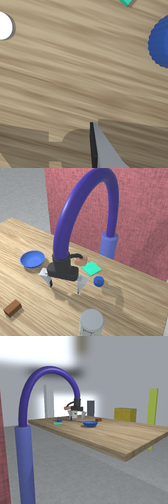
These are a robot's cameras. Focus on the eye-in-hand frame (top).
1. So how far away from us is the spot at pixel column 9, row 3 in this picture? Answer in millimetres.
90 mm
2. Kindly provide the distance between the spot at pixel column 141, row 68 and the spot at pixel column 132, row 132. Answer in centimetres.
5.9 cm
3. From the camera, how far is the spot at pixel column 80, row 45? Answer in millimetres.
98 mm
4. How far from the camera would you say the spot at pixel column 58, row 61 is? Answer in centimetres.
10.0 cm
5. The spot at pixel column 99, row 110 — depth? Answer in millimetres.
110 mm
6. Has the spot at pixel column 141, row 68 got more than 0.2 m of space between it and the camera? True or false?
false
